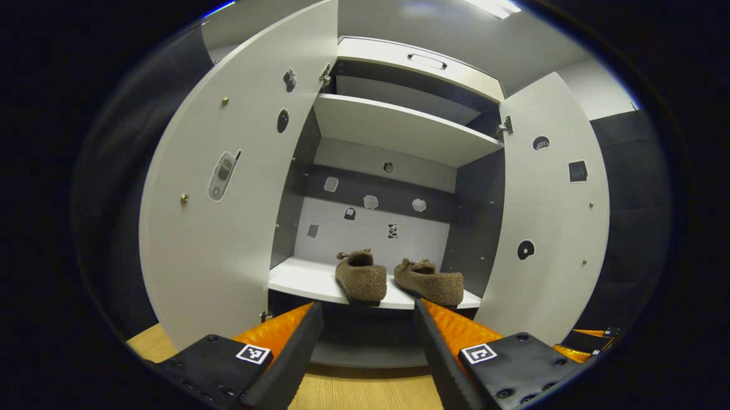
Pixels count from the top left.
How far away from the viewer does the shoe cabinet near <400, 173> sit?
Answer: 0.641 m
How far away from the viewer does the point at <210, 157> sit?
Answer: 0.129 m
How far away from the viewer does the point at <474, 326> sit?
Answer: 0.087 m
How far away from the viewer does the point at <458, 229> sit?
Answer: 0.601 m
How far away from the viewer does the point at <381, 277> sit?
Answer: 0.309 m
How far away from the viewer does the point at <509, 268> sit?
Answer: 0.332 m
